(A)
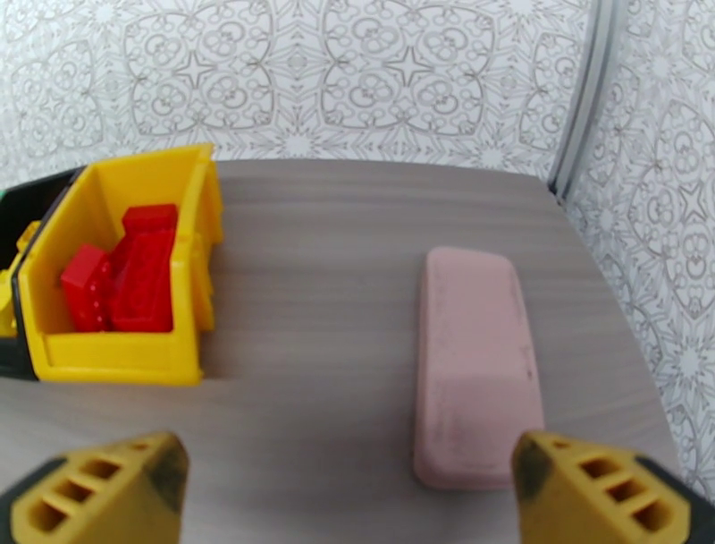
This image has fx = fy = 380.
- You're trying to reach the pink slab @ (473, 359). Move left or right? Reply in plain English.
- The pink slab @ (473, 359)? right.
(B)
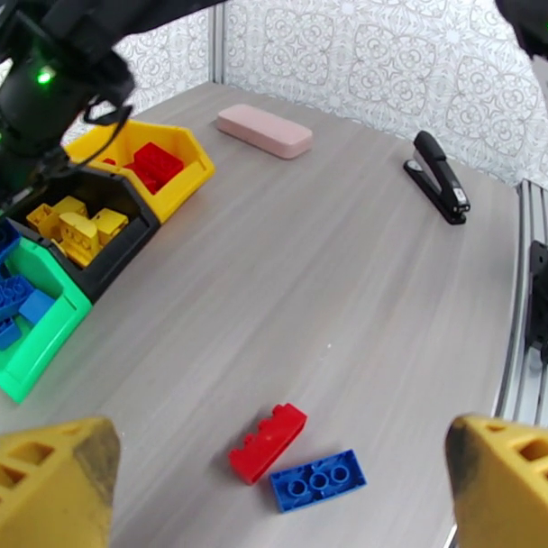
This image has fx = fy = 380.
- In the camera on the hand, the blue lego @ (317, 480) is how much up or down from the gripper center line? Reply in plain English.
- Shift 16.4 cm down to line up.
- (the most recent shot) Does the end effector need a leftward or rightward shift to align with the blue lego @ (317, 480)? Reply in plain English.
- Right, that's it.
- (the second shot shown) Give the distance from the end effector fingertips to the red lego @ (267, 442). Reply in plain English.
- Something like 16.9 cm.
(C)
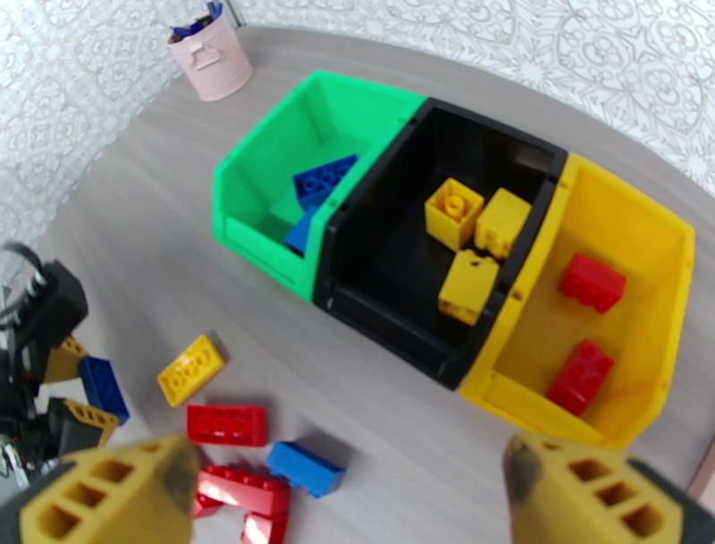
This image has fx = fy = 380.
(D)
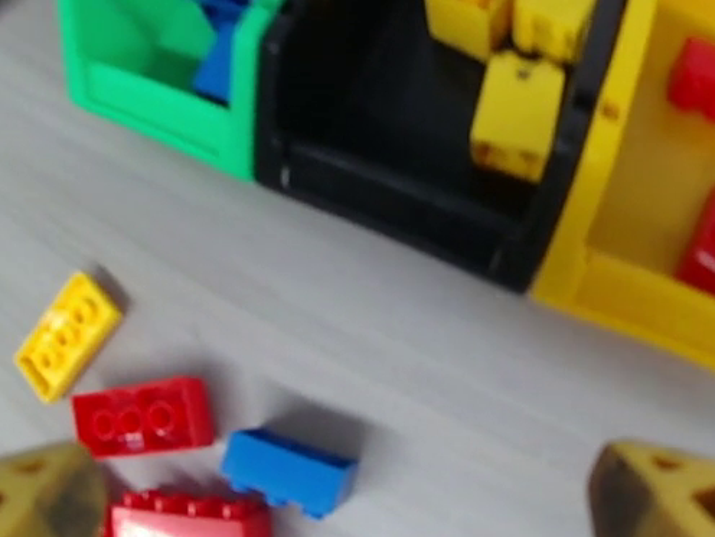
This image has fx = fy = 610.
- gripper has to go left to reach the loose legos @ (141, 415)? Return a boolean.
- true
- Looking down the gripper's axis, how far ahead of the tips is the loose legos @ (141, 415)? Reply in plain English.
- Around 11.0 cm to go.
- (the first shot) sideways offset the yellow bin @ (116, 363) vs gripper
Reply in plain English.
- Looks like 13.3 cm left.
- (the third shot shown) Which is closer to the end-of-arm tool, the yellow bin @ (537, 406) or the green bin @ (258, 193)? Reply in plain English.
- The yellow bin is closer.
